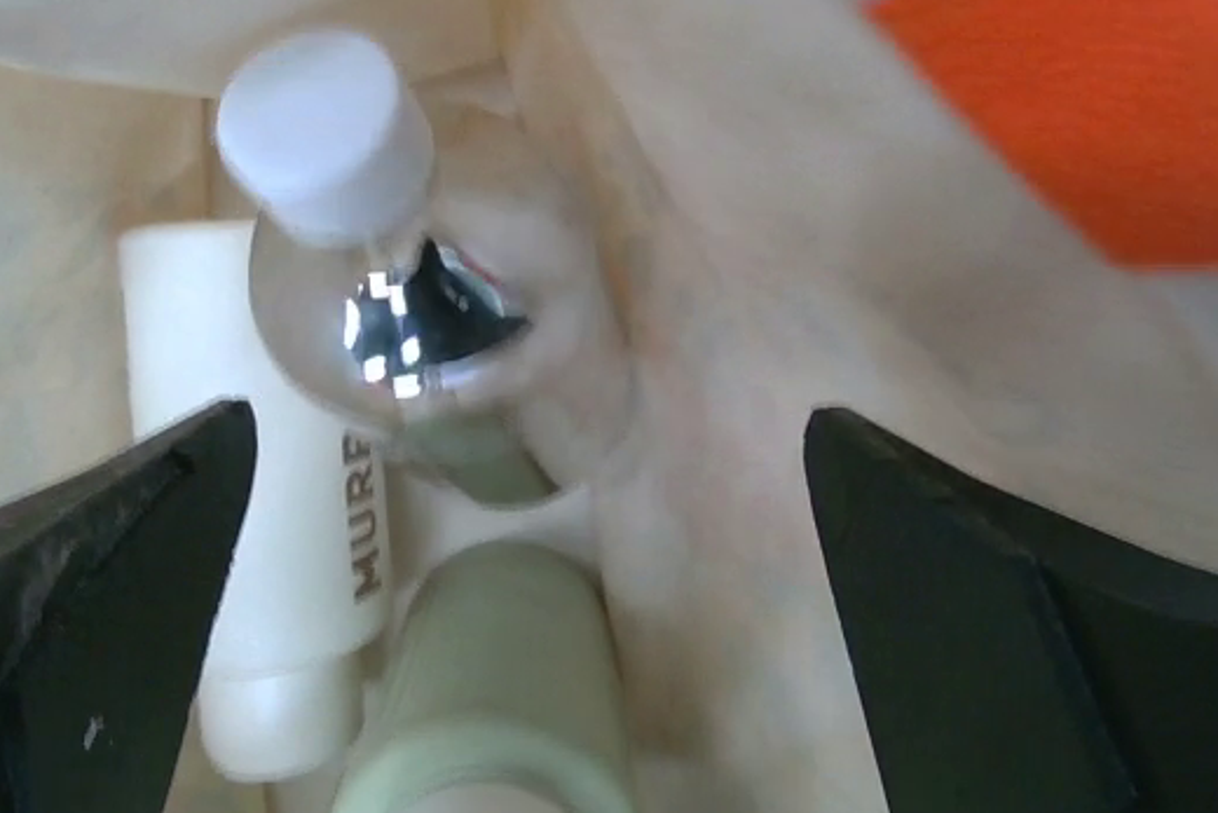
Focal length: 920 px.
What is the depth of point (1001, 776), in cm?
8.9
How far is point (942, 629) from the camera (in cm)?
10.2
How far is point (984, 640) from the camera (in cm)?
9.2
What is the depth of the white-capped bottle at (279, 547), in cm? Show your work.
Actual size ≈ 15.5 cm
Endpoints: (208, 223), (326, 759)
Size in the image = √((326 - 208)² + (759 - 223)²) = 549 px
Distance = focal length × actual size / size in the image = 920 × 15.5 / 549 = 26.0 cm
